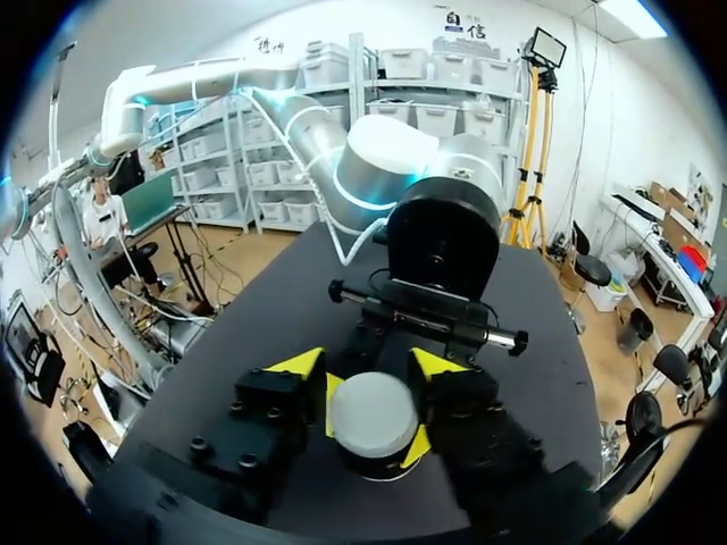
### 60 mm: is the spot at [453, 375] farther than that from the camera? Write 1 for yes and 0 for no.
1

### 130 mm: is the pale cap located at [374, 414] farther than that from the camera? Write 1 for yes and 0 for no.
0

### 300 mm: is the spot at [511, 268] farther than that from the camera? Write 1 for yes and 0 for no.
1

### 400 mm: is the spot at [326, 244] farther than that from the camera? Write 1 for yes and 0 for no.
1

